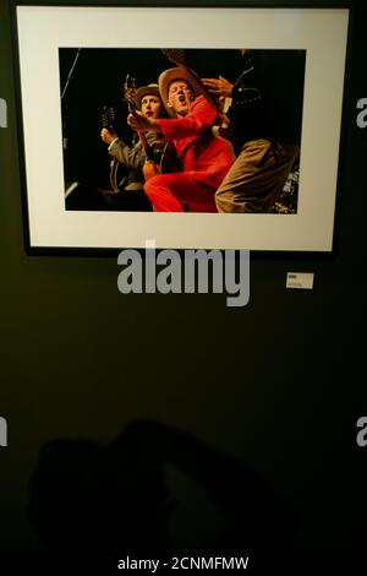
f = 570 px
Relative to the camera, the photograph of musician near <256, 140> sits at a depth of one hundred thirty-nine centimetres.
